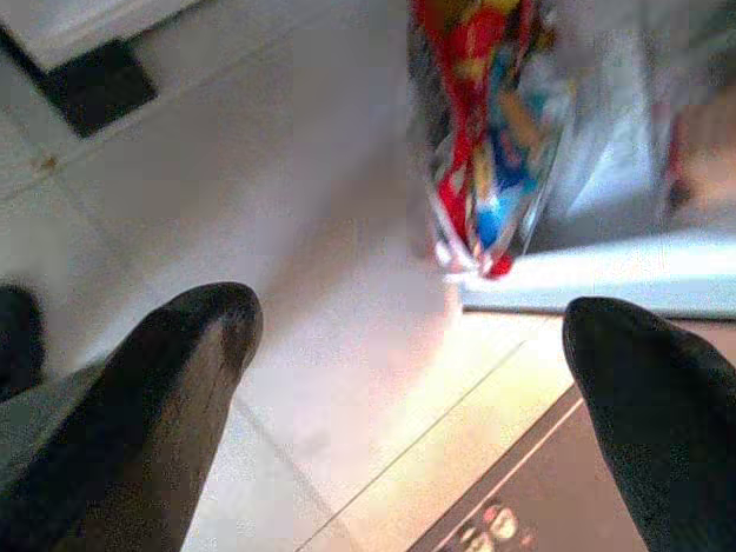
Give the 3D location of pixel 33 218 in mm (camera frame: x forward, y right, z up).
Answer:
(552, -391, 68)

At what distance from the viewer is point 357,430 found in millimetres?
658

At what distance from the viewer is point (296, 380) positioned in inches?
25.04

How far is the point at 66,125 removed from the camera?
55.8 cm

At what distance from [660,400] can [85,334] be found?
0.626m

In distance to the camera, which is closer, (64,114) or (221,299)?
(221,299)

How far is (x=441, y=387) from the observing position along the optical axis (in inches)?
27.24

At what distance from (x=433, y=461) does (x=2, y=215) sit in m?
0.633

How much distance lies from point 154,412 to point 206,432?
2.0 cm

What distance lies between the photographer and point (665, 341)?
75 mm

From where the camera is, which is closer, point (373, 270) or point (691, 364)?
point (691, 364)

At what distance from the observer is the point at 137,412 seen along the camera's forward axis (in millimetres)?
59

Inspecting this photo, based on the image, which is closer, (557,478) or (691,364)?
(691,364)

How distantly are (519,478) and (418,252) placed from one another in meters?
0.388

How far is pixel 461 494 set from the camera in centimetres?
69.5

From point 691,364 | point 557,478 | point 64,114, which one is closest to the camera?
point 691,364

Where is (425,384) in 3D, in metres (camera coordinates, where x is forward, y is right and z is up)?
(0.685, 0.083, -0.155)

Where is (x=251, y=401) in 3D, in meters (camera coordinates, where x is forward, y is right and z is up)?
(0.621, -0.152, -0.164)

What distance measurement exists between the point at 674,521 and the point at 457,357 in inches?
25.19

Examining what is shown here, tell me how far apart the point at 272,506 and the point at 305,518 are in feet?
0.158

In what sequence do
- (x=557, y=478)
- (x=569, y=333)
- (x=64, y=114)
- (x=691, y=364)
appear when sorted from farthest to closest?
(x=557, y=478) → (x=64, y=114) → (x=569, y=333) → (x=691, y=364)

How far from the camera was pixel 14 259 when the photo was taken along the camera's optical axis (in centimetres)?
54.8

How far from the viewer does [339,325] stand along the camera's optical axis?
649mm
